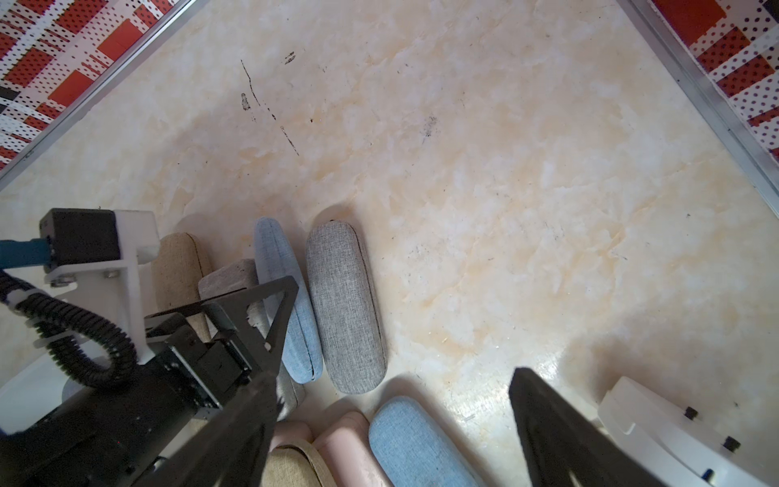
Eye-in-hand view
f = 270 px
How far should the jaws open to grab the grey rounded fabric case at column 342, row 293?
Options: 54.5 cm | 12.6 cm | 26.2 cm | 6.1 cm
6.1 cm
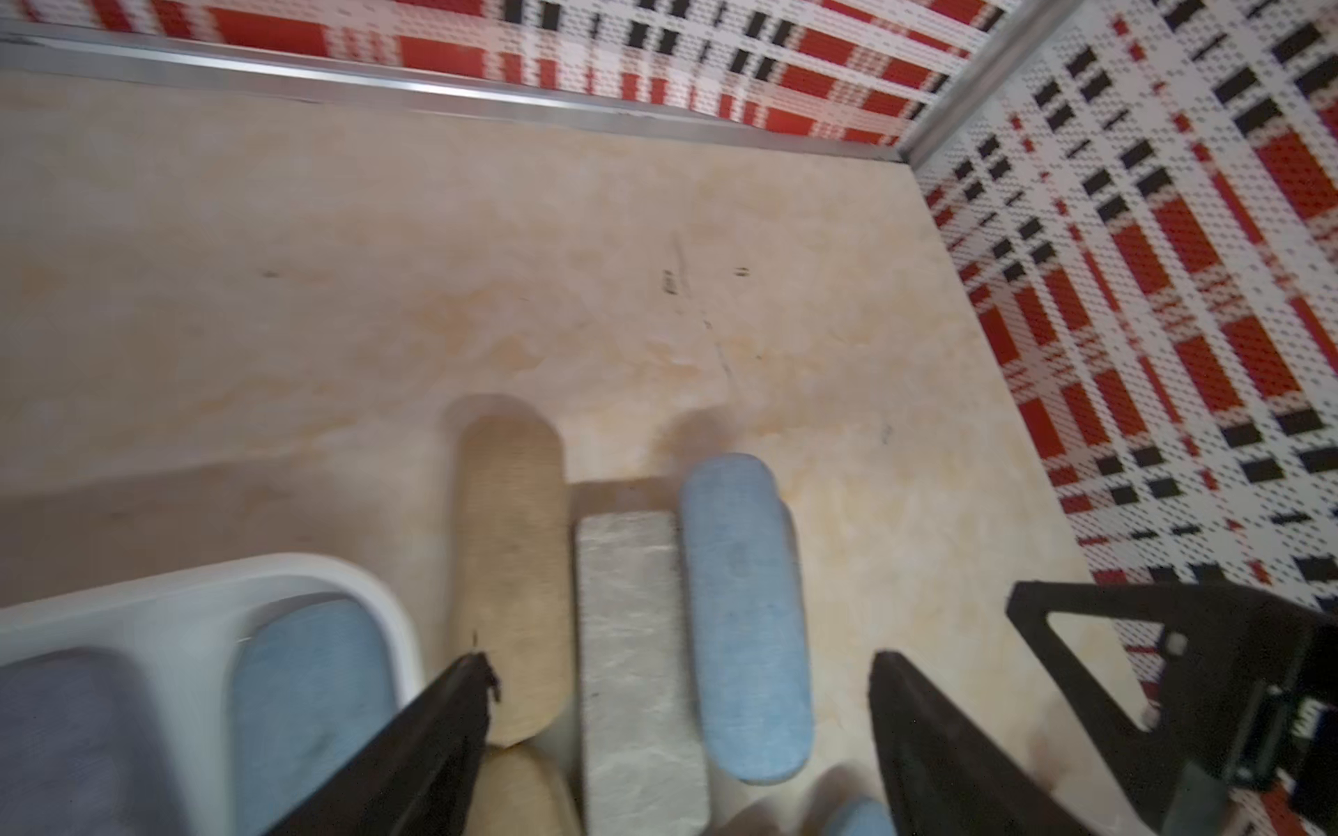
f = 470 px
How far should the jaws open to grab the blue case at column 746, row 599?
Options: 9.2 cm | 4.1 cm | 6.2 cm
6.2 cm
